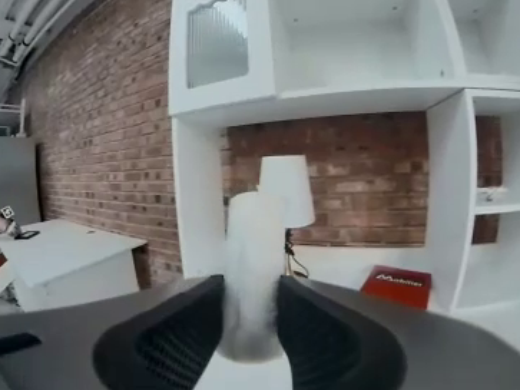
<question>Can I get the width of the cylinder?</question>
<answer>1.1 in</answer>
<question>How far from the camera would you say the cylinder is?</question>
<answer>3.9 in</answer>
